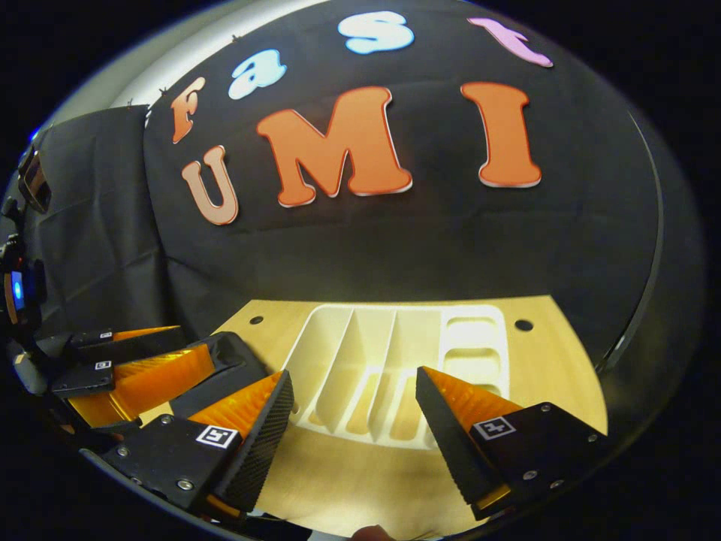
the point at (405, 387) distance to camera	16.6 inches
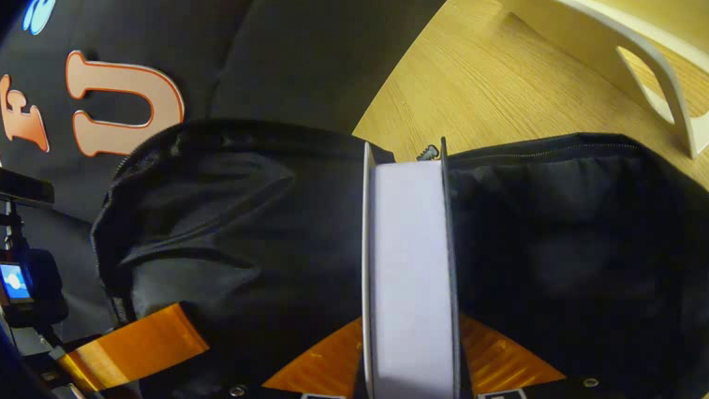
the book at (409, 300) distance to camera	4.3 inches
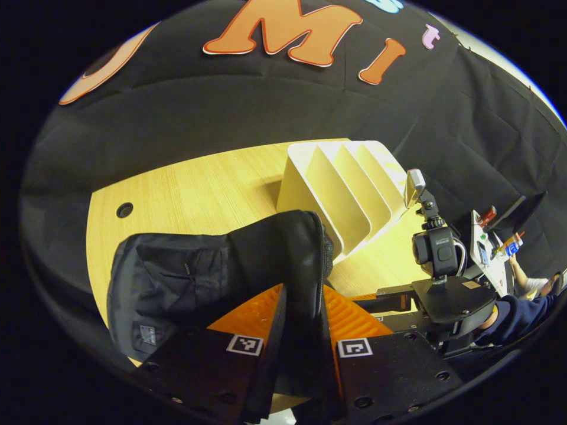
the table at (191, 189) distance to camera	19.4 inches
